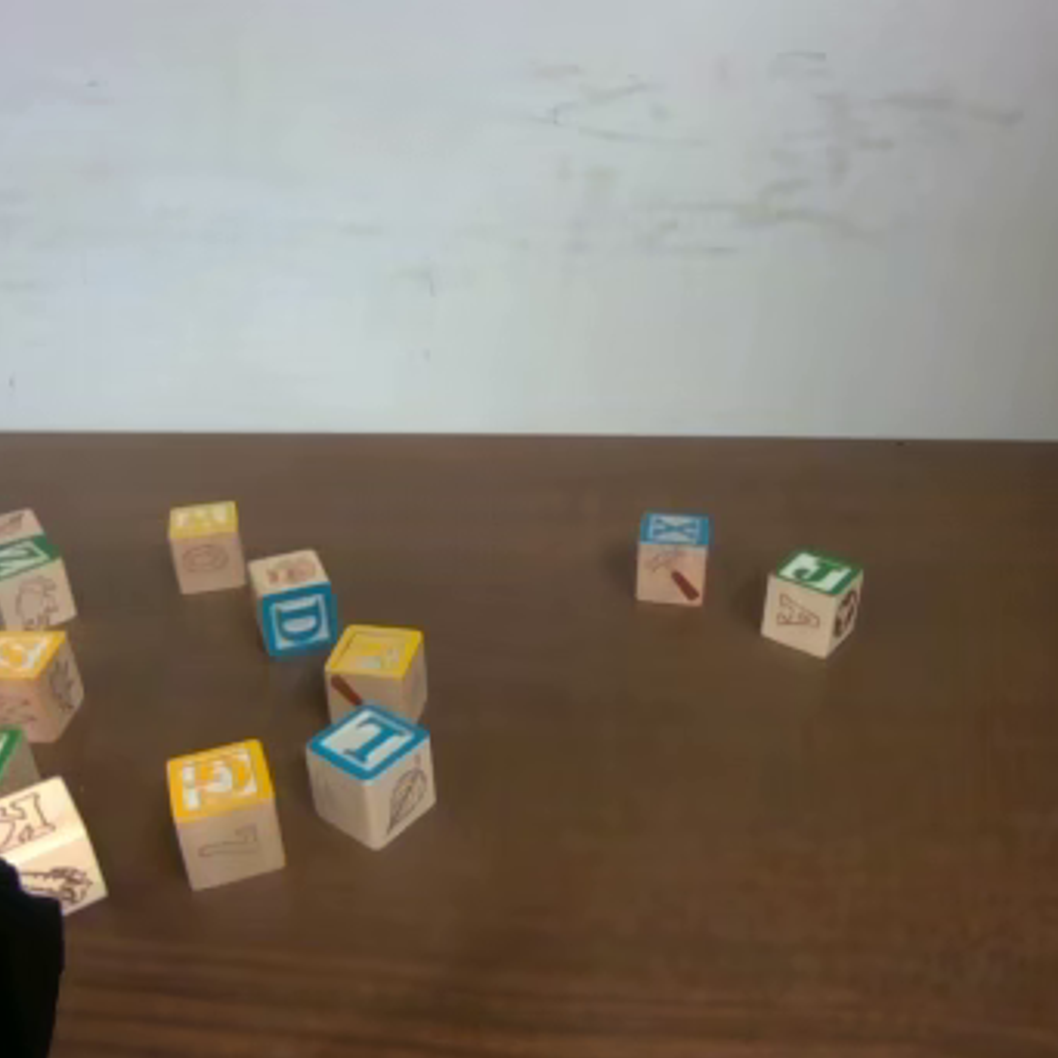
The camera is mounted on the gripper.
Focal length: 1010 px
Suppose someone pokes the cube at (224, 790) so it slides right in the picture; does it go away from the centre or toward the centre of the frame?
toward the centre

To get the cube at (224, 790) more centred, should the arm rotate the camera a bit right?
no

